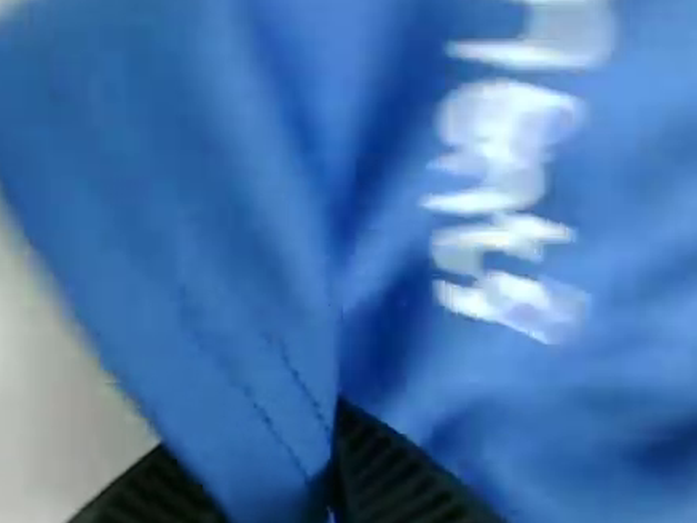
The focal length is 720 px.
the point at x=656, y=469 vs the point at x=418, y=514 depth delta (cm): 5.9
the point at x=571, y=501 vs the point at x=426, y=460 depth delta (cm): 4.5
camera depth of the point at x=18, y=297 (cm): 13.7
